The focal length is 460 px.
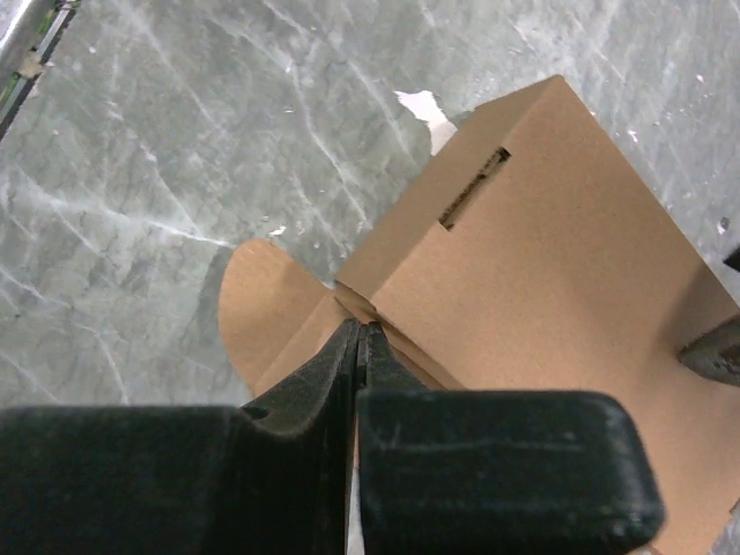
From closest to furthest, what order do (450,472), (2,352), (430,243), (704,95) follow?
(450,472) → (430,243) → (2,352) → (704,95)

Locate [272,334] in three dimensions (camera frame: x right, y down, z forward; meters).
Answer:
(-0.040, 0.023, 0.169)

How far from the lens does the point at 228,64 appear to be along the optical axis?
15.8 cm

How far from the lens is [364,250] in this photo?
6.58 inches

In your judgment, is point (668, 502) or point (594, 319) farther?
point (668, 502)

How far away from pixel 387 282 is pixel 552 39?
0.458ft

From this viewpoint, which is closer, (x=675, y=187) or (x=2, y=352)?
(x=2, y=352)

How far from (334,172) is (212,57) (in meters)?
0.057

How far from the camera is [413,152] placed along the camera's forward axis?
181mm

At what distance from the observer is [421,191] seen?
16.2 centimetres

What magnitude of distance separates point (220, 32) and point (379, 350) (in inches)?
4.87

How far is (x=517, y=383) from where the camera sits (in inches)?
5.68

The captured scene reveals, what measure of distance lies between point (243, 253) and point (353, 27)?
93 mm

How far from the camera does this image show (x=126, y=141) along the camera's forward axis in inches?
5.99

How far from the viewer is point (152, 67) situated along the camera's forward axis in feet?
0.497

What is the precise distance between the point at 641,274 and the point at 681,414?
2.32 inches

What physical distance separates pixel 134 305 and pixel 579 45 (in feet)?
0.684

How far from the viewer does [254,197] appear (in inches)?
6.54

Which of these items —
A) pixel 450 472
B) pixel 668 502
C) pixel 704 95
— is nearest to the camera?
pixel 450 472

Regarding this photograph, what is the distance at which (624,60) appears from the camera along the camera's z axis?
202 mm

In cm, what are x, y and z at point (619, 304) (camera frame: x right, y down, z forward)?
(8.1, 1.0, 15.3)

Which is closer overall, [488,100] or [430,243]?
[430,243]

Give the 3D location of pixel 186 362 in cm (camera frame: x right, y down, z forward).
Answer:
(-7.1, 3.3, 16.7)
